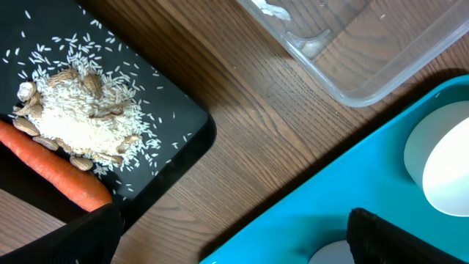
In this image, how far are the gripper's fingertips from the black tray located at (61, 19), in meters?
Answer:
0.221 meters
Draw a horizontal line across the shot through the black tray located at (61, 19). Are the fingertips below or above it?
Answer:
Below
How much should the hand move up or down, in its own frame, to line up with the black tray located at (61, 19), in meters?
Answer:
Up: 0.070 meters
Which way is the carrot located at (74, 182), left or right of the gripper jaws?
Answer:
Left
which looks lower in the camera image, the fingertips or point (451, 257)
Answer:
Point (451, 257)
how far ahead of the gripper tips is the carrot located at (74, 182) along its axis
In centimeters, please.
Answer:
12.1 centimeters
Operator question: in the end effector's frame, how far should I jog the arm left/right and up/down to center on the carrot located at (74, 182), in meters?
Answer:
Left: 0.163 meters / down: 0.079 meters
